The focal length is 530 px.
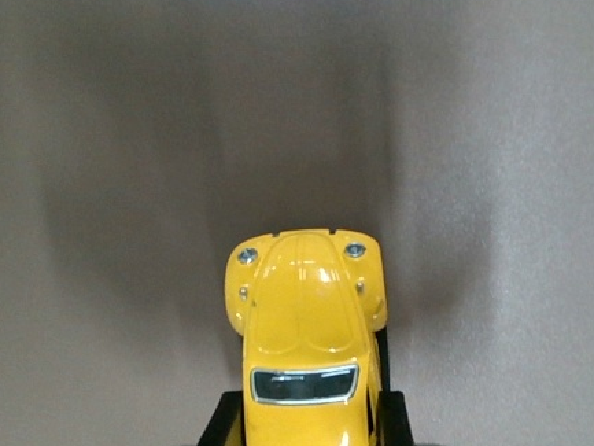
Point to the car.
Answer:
[306,372]

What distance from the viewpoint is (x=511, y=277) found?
0.160m

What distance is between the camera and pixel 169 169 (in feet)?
0.555

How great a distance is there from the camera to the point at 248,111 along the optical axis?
162 mm

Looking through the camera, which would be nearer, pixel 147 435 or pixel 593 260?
pixel 593 260

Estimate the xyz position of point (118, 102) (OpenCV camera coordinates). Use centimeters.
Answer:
(-5.4, -3.7, 16.7)

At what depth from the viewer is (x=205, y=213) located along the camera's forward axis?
0.171m

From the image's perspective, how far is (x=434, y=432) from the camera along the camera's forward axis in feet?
0.572

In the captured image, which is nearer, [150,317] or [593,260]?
[593,260]

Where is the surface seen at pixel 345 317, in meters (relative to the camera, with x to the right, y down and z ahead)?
(0.012, 0.024, 0.135)

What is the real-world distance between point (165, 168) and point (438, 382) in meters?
0.111

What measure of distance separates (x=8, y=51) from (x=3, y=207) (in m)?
0.049

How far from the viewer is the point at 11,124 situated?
17.4 cm

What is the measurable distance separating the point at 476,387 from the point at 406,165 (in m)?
0.077

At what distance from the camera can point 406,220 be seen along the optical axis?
161 mm

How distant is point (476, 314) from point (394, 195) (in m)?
0.047

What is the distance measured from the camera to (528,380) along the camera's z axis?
0.166m
